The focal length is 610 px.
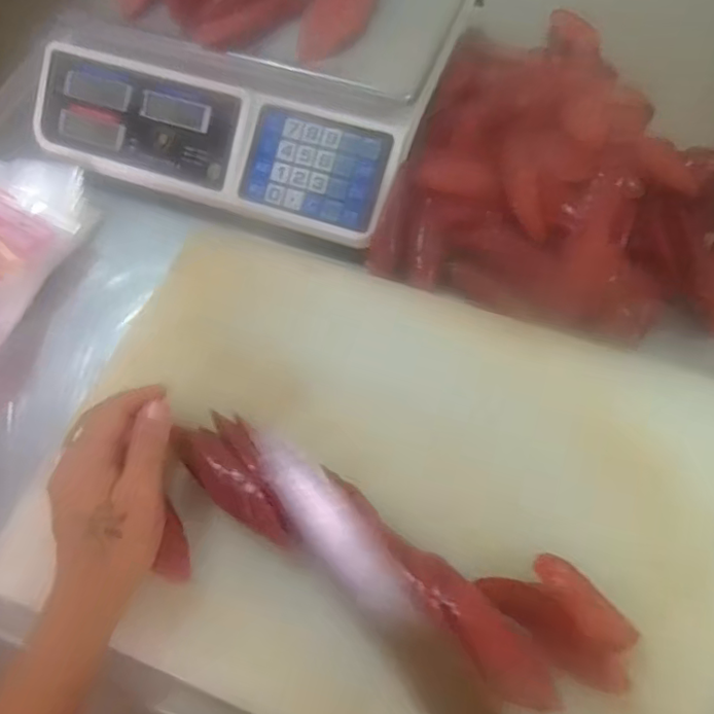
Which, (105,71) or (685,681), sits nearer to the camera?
(685,681)

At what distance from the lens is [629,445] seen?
1.328 ft

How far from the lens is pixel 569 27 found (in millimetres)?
619

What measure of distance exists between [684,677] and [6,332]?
1.715ft

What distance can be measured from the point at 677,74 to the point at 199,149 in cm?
118.4

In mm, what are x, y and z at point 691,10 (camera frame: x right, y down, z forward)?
(675, -698, 1193)

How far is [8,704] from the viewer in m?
0.297

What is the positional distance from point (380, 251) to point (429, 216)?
1.89 inches

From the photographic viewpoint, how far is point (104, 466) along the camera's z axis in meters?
0.350

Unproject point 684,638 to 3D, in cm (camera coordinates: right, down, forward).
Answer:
(18.9, 16.1, 35.3)

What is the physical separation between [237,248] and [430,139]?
0.183 m

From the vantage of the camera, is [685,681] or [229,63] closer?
[685,681]

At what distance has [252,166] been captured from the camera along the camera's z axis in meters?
0.502

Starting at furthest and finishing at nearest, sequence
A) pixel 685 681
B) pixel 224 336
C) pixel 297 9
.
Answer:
pixel 297 9 > pixel 224 336 > pixel 685 681

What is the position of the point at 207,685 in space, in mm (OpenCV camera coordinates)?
(-86, 188, 355)

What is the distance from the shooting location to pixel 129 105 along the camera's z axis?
524mm

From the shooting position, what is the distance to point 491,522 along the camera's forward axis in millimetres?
383

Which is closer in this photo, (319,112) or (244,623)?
(244,623)

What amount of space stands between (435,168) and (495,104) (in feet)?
0.276

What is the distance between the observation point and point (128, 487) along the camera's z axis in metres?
0.337

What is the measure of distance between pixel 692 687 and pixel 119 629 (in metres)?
0.326

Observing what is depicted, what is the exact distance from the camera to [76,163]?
532mm

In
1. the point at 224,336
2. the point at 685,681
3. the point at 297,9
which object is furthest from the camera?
the point at 297,9
